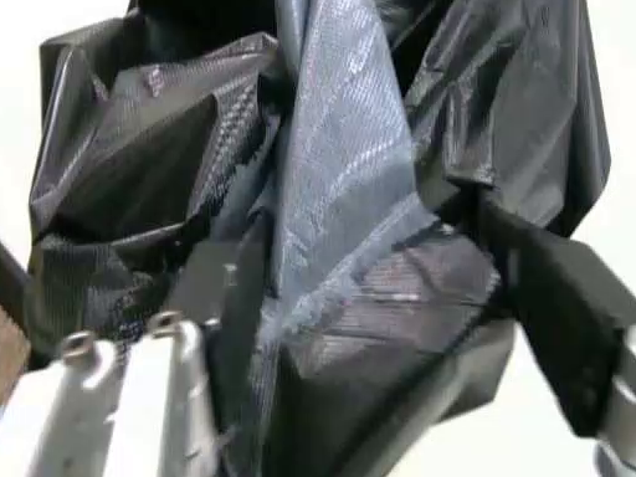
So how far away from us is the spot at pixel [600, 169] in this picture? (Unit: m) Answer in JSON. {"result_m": 0.216}
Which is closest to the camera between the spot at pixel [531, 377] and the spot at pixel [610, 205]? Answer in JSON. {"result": "spot at pixel [610, 205]"}
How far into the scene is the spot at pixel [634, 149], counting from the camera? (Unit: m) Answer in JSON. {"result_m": 0.252}
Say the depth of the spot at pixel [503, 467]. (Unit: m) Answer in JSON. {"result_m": 0.323}
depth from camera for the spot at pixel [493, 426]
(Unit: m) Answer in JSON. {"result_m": 0.320}
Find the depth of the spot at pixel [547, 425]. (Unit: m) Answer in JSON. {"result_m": 0.305}
